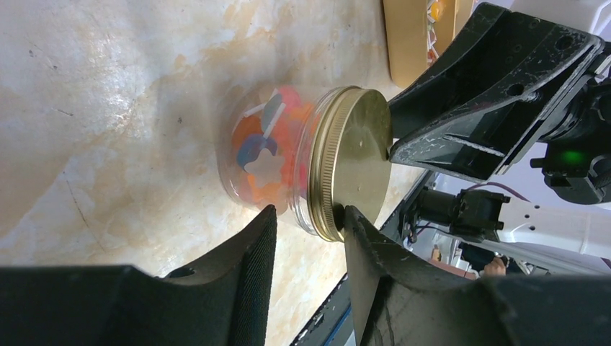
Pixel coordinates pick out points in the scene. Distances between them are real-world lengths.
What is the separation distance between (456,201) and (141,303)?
0.601m

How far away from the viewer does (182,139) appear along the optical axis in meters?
0.149

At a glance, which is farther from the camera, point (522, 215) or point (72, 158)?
point (522, 215)

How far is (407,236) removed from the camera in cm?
58.3

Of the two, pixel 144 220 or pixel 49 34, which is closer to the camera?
pixel 49 34

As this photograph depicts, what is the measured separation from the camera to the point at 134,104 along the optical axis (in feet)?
0.414

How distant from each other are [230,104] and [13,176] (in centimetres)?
9.5

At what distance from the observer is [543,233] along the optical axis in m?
0.455

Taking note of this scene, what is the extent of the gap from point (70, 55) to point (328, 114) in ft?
0.327

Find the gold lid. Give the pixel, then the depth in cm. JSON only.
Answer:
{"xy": [357, 151], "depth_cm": 15.6}

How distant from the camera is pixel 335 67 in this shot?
24.9 centimetres

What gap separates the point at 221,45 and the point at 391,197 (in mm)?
372

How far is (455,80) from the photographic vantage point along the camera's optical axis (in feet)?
0.709

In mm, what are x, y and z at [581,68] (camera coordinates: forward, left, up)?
(173, -152, 59)

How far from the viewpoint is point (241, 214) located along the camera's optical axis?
19.6 centimetres

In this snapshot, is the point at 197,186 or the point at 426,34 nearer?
the point at 197,186

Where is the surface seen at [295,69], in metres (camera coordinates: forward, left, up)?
(0.208, 0.010, 0.069)

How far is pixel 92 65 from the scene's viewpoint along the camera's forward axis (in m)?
0.111
